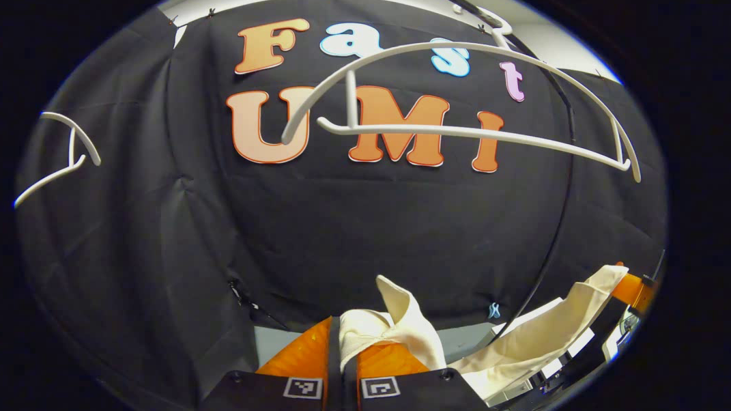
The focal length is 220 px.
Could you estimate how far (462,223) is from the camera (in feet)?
3.226

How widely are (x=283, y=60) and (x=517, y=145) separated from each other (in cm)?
115.0

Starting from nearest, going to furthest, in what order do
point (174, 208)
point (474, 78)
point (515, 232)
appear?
point (174, 208) < point (474, 78) < point (515, 232)

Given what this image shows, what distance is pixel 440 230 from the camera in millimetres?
975

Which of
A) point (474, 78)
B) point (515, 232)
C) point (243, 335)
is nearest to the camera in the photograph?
point (474, 78)

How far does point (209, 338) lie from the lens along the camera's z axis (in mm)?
623

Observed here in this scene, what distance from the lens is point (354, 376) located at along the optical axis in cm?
6.4

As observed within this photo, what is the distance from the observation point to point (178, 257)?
1.968 feet

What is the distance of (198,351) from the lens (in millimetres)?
518

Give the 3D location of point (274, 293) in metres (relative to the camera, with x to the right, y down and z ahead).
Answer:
(-0.467, 0.519, 0.982)

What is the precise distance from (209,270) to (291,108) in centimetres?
86.3

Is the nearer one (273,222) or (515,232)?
(273,222)

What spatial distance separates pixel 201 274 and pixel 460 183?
123.9cm

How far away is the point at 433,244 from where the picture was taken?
0.994 m

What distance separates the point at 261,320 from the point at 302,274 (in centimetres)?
54.7

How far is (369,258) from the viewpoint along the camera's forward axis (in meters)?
0.970

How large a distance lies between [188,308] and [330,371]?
958 millimetres

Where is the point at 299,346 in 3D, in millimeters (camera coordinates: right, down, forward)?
(-32, 83, 87)

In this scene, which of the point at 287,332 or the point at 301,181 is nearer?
the point at 301,181

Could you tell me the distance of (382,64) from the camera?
0.682 metres

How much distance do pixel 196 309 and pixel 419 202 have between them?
111.4cm

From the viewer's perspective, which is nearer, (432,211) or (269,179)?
(269,179)

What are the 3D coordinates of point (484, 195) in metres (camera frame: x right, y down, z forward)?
(0.581, -0.063, 0.952)
